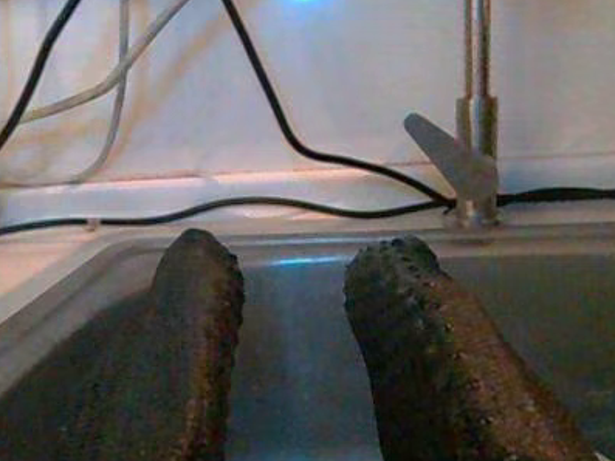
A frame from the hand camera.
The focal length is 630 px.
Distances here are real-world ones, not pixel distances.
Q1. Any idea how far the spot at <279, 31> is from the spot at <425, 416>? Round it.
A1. The estimated distance from the spot at <425, 416> to the spot at <279, 31> is 17 inches.

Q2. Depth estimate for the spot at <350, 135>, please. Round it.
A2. The spot at <350, 135> sits 19 inches from the camera.

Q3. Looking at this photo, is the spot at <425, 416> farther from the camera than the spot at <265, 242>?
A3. no

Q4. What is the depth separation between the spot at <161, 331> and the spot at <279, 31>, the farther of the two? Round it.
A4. The depth gap between the spot at <161, 331> and the farther spot at <279, 31> is 15 inches.

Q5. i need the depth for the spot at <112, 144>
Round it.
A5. In this image, the depth of the spot at <112, 144> is roughly 19 inches.

